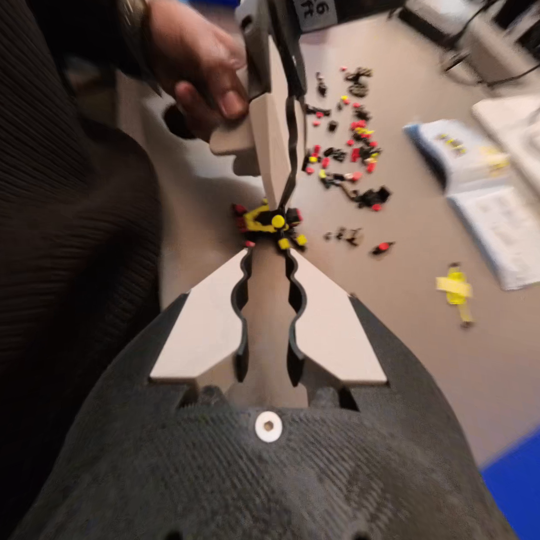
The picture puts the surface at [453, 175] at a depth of twenty-nine centimetres.
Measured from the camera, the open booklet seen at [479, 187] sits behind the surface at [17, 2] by seventeen centimetres.
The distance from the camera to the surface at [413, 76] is forty centimetres.
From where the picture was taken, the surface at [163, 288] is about twenty-one centimetres away.
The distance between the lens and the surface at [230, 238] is twenty-four centimetres.
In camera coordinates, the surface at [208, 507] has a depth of four centimetres.
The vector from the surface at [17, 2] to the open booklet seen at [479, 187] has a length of forty-seven centimetres.
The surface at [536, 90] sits forty-three centimetres from the camera.
